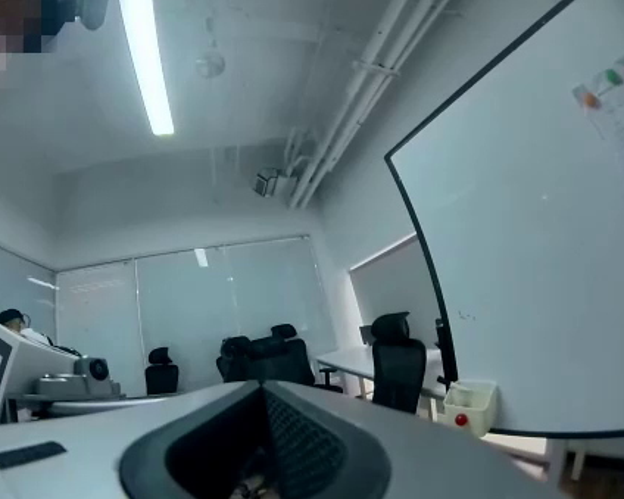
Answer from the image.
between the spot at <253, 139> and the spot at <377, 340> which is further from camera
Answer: The spot at <253, 139>
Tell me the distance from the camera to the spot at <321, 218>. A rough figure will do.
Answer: Around 3.1 m
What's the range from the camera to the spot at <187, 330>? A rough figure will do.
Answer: Around 2.1 m
